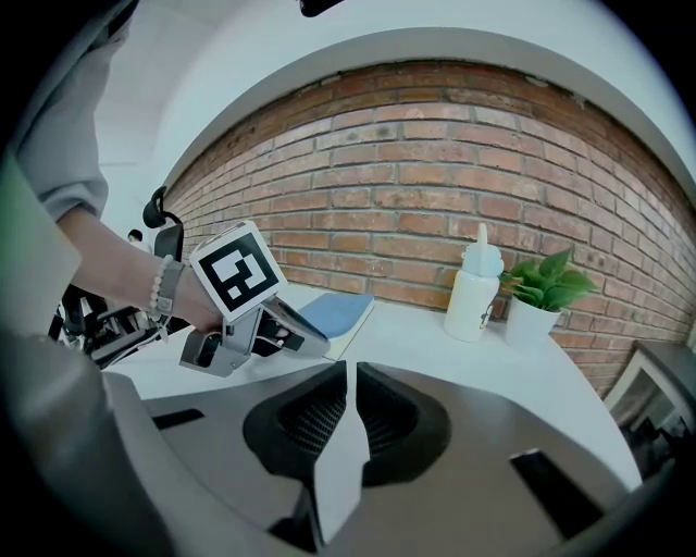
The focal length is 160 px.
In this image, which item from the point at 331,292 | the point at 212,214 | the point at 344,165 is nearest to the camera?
the point at 344,165

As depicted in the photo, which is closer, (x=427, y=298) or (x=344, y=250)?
(x=427, y=298)

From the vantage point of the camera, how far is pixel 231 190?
645mm

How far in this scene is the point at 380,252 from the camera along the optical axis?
43.5 cm

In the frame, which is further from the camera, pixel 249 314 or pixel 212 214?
pixel 212 214

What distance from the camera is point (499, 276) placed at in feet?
0.799

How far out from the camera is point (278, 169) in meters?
0.504

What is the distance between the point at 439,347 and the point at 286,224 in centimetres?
57.5

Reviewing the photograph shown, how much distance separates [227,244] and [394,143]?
1.490 feet

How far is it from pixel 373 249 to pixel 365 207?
118 mm

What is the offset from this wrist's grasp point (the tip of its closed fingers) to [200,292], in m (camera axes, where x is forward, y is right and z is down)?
(0.006, -0.121, -0.041)

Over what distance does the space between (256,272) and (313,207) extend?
16.16 inches

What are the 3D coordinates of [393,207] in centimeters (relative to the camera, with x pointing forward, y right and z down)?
(39.2, 11.6, -18.2)

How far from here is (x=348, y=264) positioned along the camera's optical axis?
1.581ft

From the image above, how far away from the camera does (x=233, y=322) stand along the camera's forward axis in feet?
0.415

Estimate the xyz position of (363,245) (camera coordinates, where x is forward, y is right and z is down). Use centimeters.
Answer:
(44.9, 4.4, -9.1)

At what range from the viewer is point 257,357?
0.261 meters

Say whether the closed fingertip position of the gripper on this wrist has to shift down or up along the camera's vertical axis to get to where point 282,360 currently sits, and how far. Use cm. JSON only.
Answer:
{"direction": "down", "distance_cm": 9.5}

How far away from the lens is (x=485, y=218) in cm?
30.9

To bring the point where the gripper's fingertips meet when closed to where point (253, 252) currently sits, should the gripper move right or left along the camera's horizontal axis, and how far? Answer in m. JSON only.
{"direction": "left", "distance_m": 0.076}

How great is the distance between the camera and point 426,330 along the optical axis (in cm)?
33.5

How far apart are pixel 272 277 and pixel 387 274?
0.349 m

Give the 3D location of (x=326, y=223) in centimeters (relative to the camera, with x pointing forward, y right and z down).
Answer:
(47.7, -6.5, -16.5)

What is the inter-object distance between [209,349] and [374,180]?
0.475 metres

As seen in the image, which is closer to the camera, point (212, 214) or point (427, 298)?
point (427, 298)

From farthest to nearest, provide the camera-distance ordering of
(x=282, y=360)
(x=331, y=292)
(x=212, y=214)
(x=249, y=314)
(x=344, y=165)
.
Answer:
1. (x=212, y=214)
2. (x=331, y=292)
3. (x=344, y=165)
4. (x=282, y=360)
5. (x=249, y=314)

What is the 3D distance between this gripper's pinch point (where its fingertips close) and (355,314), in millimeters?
293
